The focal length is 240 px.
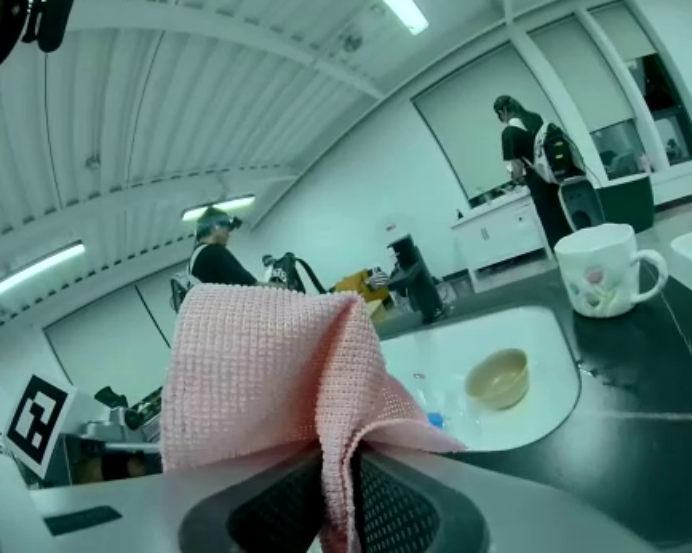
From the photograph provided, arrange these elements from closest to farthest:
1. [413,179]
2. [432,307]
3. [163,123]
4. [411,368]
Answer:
[411,368]
[432,307]
[163,123]
[413,179]

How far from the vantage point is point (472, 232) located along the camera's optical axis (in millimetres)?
2747

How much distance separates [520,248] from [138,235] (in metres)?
5.121

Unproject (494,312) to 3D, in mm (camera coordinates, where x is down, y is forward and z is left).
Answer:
(57, 390, -266)

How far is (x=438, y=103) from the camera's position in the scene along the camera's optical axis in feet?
9.780

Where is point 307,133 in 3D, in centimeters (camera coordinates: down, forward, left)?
(-214.8, 342.0, 55.1)

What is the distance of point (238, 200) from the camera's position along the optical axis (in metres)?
3.379

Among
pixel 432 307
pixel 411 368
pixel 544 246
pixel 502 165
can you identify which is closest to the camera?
pixel 411 368

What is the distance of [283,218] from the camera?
4.693 metres

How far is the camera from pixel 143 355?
3.100m

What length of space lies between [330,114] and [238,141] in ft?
4.362

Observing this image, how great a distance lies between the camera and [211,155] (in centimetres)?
265.4

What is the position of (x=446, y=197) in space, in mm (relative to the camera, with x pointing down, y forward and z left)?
(-1138, 3270, -1401)

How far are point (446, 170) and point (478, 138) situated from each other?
0.619 m

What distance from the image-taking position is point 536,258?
2524mm

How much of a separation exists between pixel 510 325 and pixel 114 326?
480.2 cm

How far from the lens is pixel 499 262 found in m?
2.925

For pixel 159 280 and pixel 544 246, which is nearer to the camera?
pixel 544 246

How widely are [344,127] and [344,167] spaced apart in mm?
621

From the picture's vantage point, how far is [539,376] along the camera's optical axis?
0.675ft

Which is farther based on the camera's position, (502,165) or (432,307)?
(502,165)

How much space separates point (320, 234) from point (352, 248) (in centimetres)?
67.5

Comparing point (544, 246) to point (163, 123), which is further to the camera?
point (544, 246)
